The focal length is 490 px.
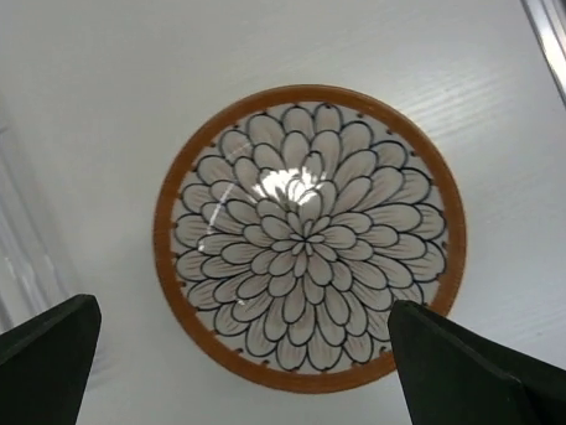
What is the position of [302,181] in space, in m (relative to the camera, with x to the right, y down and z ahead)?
(0.014, -0.022, 0.351)

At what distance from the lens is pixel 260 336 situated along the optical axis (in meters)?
0.35

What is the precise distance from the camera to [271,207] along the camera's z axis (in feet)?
1.17

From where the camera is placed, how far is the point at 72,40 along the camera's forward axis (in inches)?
14.11

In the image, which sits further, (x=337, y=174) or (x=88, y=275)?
(x=88, y=275)

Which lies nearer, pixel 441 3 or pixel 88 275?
pixel 441 3

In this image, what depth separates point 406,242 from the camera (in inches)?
13.69

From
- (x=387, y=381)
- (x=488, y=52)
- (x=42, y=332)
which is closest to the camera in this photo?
(x=42, y=332)

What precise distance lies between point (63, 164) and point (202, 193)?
0.11 meters

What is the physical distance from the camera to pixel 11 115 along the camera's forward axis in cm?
36.8

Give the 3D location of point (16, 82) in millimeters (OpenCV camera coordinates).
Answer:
(-205, -100, 365)

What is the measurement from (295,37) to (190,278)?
184 mm

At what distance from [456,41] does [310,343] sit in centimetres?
22.9

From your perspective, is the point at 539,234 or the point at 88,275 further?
the point at 88,275

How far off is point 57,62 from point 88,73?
26mm

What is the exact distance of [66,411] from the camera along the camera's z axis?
118 millimetres

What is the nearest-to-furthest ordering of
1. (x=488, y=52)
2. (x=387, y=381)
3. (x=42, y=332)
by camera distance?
(x=42, y=332)
(x=488, y=52)
(x=387, y=381)

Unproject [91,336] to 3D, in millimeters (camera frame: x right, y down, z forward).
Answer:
(-57, 37, 139)

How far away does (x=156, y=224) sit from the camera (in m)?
0.34

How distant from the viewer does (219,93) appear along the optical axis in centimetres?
35.1

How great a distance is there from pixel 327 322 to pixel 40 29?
306 millimetres

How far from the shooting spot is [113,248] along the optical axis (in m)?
0.37
